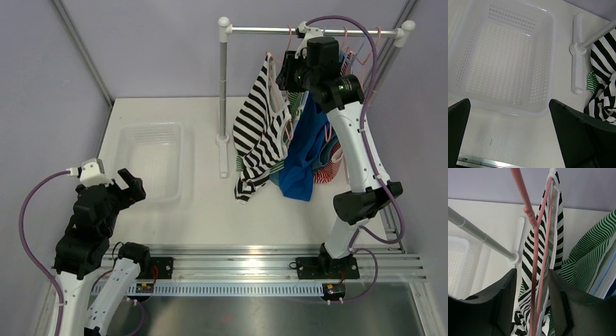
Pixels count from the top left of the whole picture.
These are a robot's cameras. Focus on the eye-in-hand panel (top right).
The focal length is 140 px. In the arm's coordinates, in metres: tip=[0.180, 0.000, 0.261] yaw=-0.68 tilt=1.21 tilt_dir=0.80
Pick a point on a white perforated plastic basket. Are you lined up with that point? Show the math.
White perforated plastic basket: at (547, 70)
Going straight down, the gripper lands at: (488, 120)
Gap right in the image: about 0.140 m
Gap up in the image: about 0.132 m
Image right, in the arm's axes = (cos(yaw), sin(yaw)) = (cos(-0.68), sin(-0.68)) = (0.778, -0.629)
Image up, in the arm's axes = (-sin(yaw), cos(yaw)) = (0.629, 0.778)
Move = gap right * image right + gap up * image up = 0.140 * (0.778, -0.629) + 0.132 * (0.629, 0.778) = (0.192, 0.015) m
Target = tip + move = (0.180, 0.000) + (0.192, 0.015) = (0.372, 0.015) m
Length of the move = sqrt(0.192^2 + 0.015^2) = 0.193 m
Lined up (within 0.02 m)? 0.193 >= 0.02, so no
